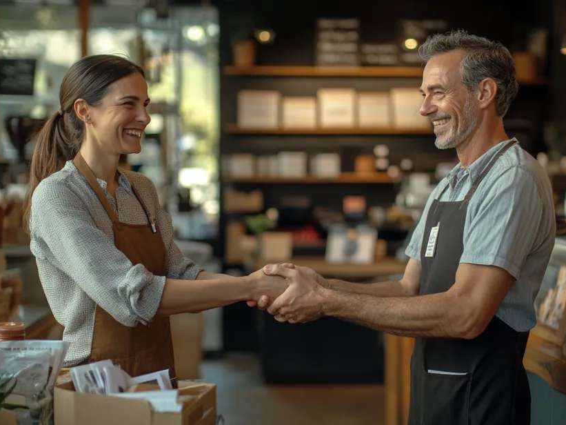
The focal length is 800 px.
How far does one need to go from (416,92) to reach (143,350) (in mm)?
5885

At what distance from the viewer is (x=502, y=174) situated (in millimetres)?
2215

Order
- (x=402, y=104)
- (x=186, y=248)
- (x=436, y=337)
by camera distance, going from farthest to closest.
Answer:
(x=402, y=104) → (x=186, y=248) → (x=436, y=337)

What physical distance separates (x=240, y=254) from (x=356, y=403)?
2.21 m

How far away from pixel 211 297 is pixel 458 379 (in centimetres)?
75

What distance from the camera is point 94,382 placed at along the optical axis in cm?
179

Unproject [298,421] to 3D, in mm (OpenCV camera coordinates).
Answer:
(109, 1434, 5456)

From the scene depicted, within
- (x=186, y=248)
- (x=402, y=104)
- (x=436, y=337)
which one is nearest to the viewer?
(x=436, y=337)

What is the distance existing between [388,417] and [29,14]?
5181mm

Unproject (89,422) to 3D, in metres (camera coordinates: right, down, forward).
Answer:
(-0.41, 0.45, 1.72)

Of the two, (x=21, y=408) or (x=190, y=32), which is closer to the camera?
(x=21, y=408)

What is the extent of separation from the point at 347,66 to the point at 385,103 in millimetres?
523

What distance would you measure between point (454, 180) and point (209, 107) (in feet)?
19.2

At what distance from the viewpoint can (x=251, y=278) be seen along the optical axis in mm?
2522

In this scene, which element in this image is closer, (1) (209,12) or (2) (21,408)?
(2) (21,408)

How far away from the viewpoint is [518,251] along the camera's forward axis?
2.14 meters

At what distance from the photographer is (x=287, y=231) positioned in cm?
739

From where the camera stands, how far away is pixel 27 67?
176 inches

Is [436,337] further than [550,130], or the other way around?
[550,130]

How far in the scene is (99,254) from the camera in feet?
6.73

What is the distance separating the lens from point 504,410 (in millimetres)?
2248

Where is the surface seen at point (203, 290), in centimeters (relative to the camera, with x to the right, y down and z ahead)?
(-22, 22, 223)

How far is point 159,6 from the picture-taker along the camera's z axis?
6.18m
